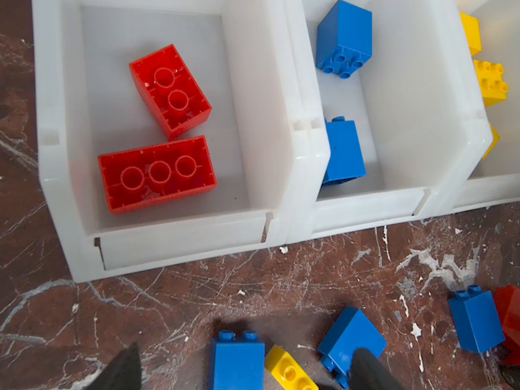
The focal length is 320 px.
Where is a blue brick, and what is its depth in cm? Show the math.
Location: (476, 320)
Edge pixels: (455, 325), (497, 313)
Size in the image = √((497 − 455)² + (325 − 313)²) = 44 px
Physical size ≈ 3.6 cm
Distance = focal length × physical size ÷ size in the image = 320 × 3.6 ÷ 44 = 26.2 cm
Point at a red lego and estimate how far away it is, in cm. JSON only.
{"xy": [169, 90], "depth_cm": 20.4}
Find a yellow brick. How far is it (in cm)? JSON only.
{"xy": [291, 377], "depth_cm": 19.4}
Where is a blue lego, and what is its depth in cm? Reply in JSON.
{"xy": [345, 27], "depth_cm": 24.2}
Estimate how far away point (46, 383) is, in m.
0.174
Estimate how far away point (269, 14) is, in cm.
16.9
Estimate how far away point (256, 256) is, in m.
0.224
